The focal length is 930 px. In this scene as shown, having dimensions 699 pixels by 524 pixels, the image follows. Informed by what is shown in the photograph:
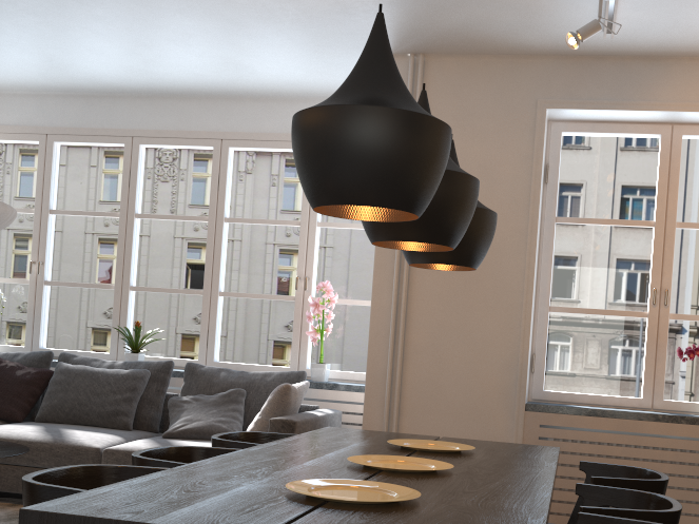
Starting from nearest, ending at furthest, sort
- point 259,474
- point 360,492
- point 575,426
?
point 360,492 → point 259,474 → point 575,426

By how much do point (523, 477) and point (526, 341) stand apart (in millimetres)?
2294

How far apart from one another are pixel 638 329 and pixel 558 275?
5.71m

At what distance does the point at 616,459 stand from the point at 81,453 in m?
2.98

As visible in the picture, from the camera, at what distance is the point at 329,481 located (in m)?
2.54

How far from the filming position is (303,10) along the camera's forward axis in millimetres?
5005

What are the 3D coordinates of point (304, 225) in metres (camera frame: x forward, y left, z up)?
(6.62, 0.32, 0.25)

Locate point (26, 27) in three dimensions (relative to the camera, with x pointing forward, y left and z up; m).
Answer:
(5.72, 1.88, 1.36)

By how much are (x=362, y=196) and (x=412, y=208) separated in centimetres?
14

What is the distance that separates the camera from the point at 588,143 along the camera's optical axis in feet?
184

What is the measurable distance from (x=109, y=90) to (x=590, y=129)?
3.52m

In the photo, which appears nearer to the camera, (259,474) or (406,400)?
(259,474)

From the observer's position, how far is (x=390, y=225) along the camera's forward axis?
2956 mm

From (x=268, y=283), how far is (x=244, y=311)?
254cm

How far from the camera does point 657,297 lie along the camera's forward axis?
5.32 metres

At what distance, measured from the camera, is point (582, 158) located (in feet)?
184

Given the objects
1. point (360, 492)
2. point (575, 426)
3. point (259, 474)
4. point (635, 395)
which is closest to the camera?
point (360, 492)

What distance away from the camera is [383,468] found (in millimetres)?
2935

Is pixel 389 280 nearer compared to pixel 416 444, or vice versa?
pixel 416 444

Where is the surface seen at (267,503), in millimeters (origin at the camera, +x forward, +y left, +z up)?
(2208, 198, -579)

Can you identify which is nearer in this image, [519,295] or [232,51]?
[519,295]

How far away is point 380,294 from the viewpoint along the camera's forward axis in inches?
216

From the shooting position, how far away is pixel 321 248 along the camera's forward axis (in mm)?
62341
